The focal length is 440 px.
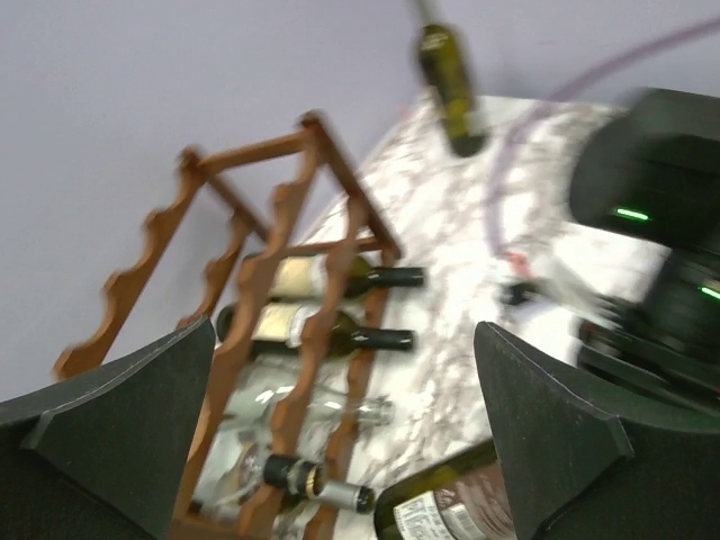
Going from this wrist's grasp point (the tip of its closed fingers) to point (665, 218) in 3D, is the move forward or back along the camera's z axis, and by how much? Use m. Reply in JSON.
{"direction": "forward", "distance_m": 0.069}

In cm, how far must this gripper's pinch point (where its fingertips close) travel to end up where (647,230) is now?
17.4

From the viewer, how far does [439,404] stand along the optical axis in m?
0.526

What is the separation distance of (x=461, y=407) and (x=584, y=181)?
34.2 centimetres

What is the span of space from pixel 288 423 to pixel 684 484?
16.37 inches

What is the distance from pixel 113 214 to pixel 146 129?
0.123 m

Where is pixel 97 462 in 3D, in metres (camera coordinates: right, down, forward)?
(-0.051, 0.036, 0.084)

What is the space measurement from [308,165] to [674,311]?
36.2 cm

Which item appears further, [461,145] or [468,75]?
[461,145]

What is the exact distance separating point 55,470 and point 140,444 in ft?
0.092

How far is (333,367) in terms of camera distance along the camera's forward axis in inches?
24.13

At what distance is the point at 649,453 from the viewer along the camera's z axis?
60 millimetres

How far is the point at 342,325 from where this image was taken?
58.2 centimetres

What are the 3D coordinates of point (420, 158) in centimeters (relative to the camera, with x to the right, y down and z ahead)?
(10.3, -21.4, 80.4)

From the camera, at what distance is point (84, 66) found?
1.711ft

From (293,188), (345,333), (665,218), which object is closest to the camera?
(665,218)

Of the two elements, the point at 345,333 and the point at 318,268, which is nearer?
the point at 345,333

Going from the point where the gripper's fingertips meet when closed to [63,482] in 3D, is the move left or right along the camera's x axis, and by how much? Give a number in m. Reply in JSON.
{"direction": "left", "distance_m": 0.045}

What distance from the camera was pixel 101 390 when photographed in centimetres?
8.7

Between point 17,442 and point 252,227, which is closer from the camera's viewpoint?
point 17,442

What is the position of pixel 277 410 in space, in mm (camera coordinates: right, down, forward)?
(-87, 135, 442)

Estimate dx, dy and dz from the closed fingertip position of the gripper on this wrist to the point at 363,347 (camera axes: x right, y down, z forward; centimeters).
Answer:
(0.7, 7.4, 42.5)

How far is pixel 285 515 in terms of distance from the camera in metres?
0.499

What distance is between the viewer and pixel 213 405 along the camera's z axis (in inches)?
14.03

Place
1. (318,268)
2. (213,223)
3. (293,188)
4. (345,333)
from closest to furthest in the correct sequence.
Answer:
(293,188) → (345,333) → (318,268) → (213,223)

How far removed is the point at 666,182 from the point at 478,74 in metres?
0.737

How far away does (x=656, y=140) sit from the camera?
202 millimetres
